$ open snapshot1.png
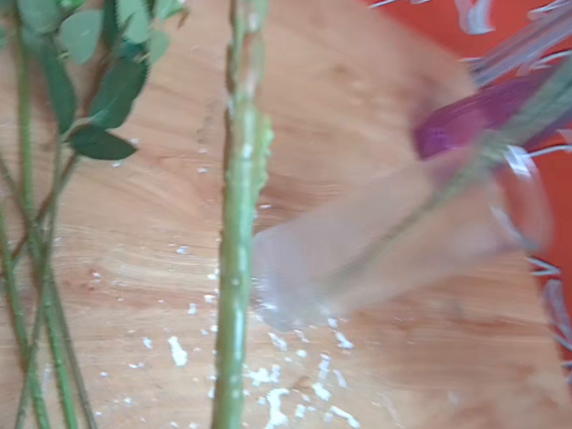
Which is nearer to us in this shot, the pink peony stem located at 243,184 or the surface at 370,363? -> The pink peony stem located at 243,184, by the look of it.
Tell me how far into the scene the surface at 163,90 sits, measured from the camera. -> 0.385 m from the camera.
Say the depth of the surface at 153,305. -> Depth: 0.312 m.
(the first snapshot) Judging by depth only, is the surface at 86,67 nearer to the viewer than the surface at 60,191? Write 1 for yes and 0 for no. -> 0
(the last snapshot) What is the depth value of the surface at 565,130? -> Its depth is about 0.832 m.
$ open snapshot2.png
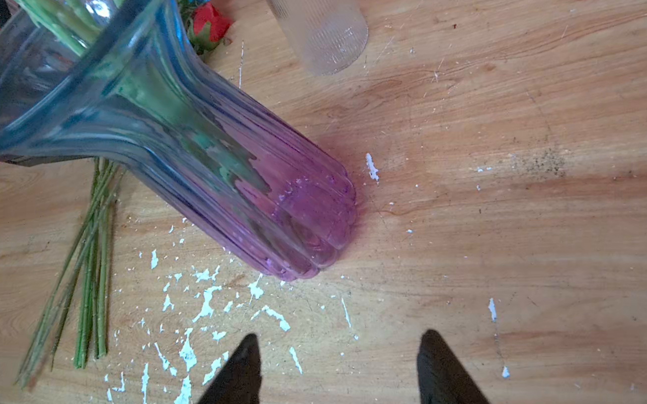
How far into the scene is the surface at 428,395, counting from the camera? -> Maybe 0.090 m.
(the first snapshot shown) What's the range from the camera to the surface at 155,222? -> Its depth is about 0.335 m.
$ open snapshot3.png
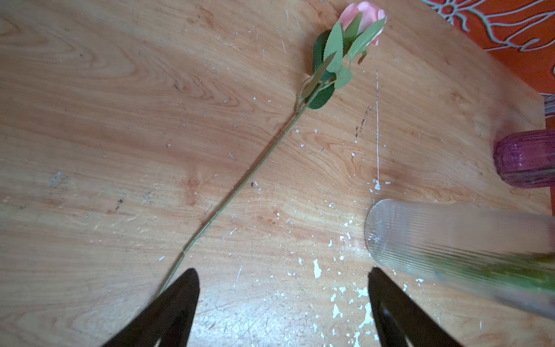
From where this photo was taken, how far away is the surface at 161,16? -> 0.205 m, roughly.
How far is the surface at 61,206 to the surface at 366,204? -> Roughly 0.321 m in a straight line.
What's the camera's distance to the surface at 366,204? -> Somewhere near 0.271 m.
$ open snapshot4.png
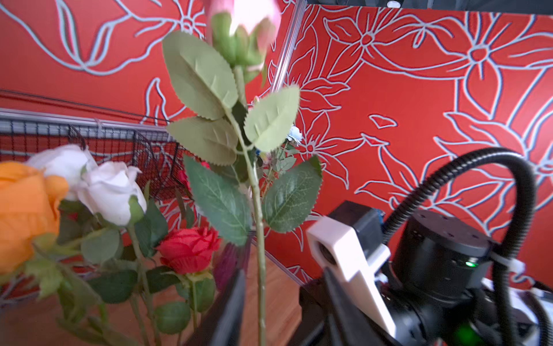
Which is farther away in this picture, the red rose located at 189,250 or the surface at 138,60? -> My answer is the surface at 138,60.
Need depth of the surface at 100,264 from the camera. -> The depth is 0.194 m.
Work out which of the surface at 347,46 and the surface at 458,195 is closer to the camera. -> It looks like the surface at 458,195 is nearer.
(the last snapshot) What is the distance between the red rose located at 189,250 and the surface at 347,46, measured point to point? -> Straight line: 0.741 m.
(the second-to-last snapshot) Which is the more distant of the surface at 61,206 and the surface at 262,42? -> The farther one is the surface at 262,42.
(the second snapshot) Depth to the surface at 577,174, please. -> Close to 0.226 m.
